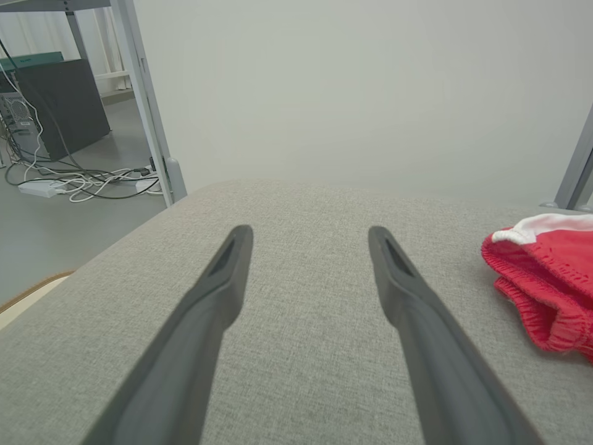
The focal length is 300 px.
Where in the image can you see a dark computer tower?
(57,104)

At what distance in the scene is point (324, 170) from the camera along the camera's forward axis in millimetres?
733

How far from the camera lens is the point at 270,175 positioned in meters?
0.798

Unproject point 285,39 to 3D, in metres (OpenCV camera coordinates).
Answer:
(-0.021, -0.374, 0.608)

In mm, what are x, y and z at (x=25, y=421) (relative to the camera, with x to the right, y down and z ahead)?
(-159, 117, 182)

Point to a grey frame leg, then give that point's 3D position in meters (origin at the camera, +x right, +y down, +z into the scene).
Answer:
[149, 104], at (-0.397, -0.320, 0.836)

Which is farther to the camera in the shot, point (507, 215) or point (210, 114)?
point (210, 114)

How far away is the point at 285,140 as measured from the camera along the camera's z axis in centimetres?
72.8

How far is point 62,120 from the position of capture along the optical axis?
1.541m

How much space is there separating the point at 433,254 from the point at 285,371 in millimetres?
165

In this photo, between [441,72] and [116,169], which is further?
[116,169]

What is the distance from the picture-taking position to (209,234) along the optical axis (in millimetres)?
331

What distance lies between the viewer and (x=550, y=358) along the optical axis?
17.4 cm

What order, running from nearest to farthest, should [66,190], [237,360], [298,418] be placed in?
[298,418] → [237,360] → [66,190]

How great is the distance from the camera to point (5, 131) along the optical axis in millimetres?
1463

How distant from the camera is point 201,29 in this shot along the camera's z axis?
660 millimetres

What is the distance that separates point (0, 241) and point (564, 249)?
143.1 centimetres

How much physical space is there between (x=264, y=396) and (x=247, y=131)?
26.38 inches

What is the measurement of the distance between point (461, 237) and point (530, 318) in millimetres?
115
